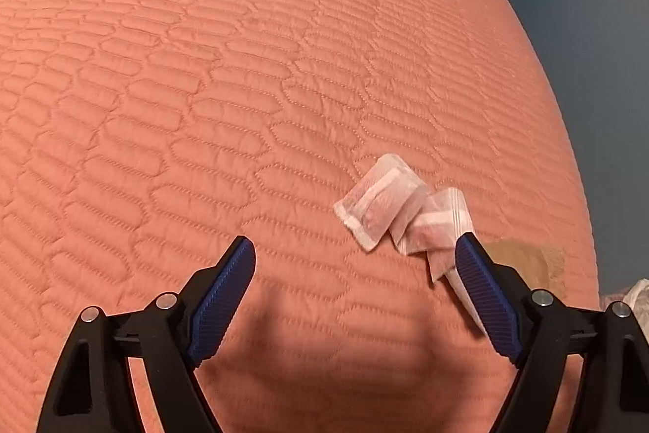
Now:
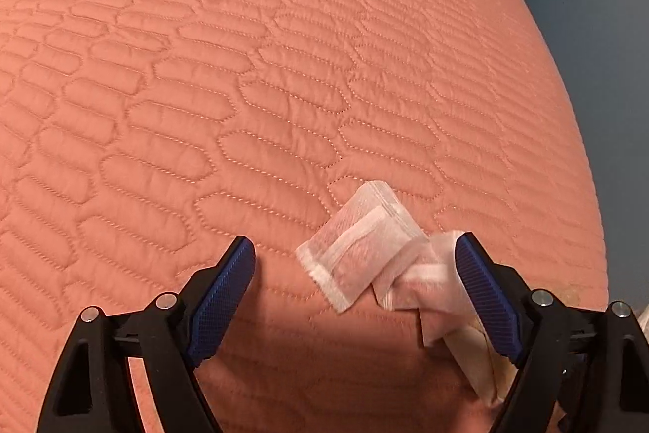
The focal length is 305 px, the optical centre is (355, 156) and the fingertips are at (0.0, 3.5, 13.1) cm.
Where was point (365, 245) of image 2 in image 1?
[386, 194]
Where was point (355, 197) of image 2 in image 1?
[377, 164]
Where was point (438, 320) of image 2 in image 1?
[442, 258]
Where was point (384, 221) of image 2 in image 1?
[398, 177]
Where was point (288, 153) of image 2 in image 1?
[323, 138]
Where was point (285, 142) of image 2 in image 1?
[321, 130]
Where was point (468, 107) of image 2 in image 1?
[460, 106]
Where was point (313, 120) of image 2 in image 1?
[340, 115]
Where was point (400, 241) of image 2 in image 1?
[411, 188]
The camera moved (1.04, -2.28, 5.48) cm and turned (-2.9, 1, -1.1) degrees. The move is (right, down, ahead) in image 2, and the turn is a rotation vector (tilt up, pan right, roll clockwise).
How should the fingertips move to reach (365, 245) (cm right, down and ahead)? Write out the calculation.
Match in image 1: (386, 194)
Lens distortion: small
Corrected for the turn = (386, 194) rotated by (2.9, -1, 1.1) degrees = (380, 179)
Parallax in y = 179 − 245 = -66 px
Pixels from centre = 179 − 156 = 23 px
Depth = (focal length × move down − pixels from centre × move ahead) ÷ parallax = (305 × (-2.28) − 23 × 5.48) ÷ (-66) = (-695.4 − 126.04) ÷ (-66) = -821.44 ÷ (-66) = 12.4 cm
Right of the camera = (x − centre x) × depth ÷ focal length = (365 − 355) × 12.4 ÷ 305 = 0.4 cm
Down from the camera = (y − centre y) × depth ÷ focal length = (245 − 156) × 12.4 ÷ 305 = 3.6 cm
Offset = (right, down, depth) − fingertips = (0.4, 3.6, 12.4) − (0.0, 3.5, 13.1) = (0.4, 0.1, -0.7) cm
Is that point where the fingertips would close? yes
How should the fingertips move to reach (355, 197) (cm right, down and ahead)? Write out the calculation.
Match in image 1: (377, 164)
Lens distortion: small
Corrected for the turn = (377, 164) rotated by (2.9, -1, 1.1) degrees = (372, 149)
Parallax in y = 149 − 197 = -48 px
Pixels from centre = 149 − 156 = -7 px
Depth = (focal length × move down − pixels from centre × move ahead) ÷ parallax = (305 × (-2.28) − (-7) × 5.48) ÷ (-48) = (-695.4 − (-38.36)) ÷ (-48) = -657.04 ÷ (-48) = 13.7 cm
Right of the camera = (x − centre x) × depth ÷ focal length = (355 − 355) × 13.7 ÷ 305 = 0.0 cm
Down from the camera = (y − centre y) × depth ÷ focal length = (197 − 156) × 13.7 ÷ 305 = 1.8 cm
Offset = (right, down, depth) − fingertips = (0.0, 1.8, 13.7) − (0.0, 3.5, 13.1) = (0.0, -1.7, 0.6) cm
Is that point where the fingertips would close? maybe
